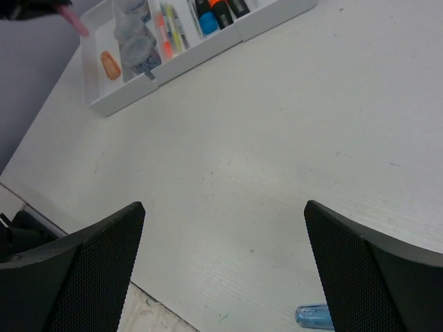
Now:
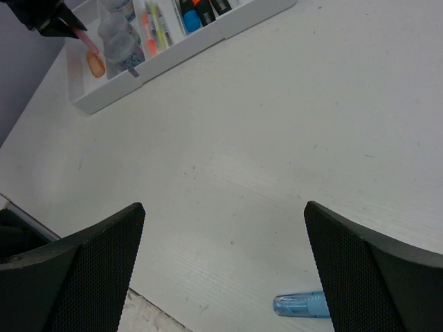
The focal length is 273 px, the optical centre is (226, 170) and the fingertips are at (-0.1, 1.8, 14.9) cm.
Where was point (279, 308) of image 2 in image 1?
[302, 319]
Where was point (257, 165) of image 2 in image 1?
[277, 171]
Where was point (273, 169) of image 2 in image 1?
[293, 175]
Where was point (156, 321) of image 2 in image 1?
[175, 329]
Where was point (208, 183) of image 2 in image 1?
[226, 189]
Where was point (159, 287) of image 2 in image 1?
[177, 294]
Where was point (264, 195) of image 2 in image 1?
[285, 202]
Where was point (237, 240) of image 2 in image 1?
[258, 248]
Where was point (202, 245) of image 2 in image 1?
[221, 253]
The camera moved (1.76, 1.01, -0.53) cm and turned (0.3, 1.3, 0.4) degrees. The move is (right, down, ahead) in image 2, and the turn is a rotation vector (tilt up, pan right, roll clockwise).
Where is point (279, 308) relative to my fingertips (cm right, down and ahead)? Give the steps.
In image 1: (302, 319)
Lens distortion: small
Without the rotation = (302, 319) rotated by (-0.3, -1.3, -0.4) degrees = (297, 319)
Shift in x = 297 − 279 = 18 px
Pixels from centre = 297 − 226 = 71 px
Depth = (focal length × move right − pixels from centre × move ahead) ÷ shift = (273 × 1.76 − 71 × (-0.53)) ÷ 18 = (480.48 − (-37.63)) ÷ 18 = 518.11 ÷ 18 = 28.8 cm
Right of the camera = (x − centre x) × depth ÷ focal length = (279 − 226) × 28.8 ÷ 273 = 5.6 cm
Down from the camera = (y − centre y) × depth ÷ focal length = (308 − 170) × 28.8 ÷ 273 = 14.6 cm
Offset = (right, down, depth) − fingertips = (5.6, 14.6, 28.8) − (-0.1, 1.8, 14.9) = (5.7, 12.8, 13.9) cm
Is that point where the fingertips would close? no
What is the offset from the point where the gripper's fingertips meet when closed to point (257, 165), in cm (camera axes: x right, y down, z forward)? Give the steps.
In image 1: (277, 171)
Lens distortion: small
Without the rotation = (277, 171) rotated by (-0.3, -1.3, -0.4) degrees = (271, 172)
Shift in x = 271 − 257 = 14 px
Pixels from centre = 271 − 226 = 45 px
Depth = (focal length × move right − pixels from centre × move ahead) ÷ shift = (273 × 1.76 − 45 × (-0.53)) ÷ 14 = (480.48 − (-23.85)) ÷ 14 = 504.33 ÷ 14 = 36.0 cm
Right of the camera = (x − centre x) × depth ÷ focal length = (257 − 226) × 36.0 ÷ 273 = 4.1 cm
Down from the camera = (y − centre y) × depth ÷ focal length = (165 − 170) × 36.0 ÷ 273 = -0.7 cm
Offset = (right, down, depth) − fingertips = (4.1, -0.7, 36.0) − (-0.1, 1.8, 14.9) = (4.2, -2.5, 21.1) cm
Is that point where the fingertips would close? no
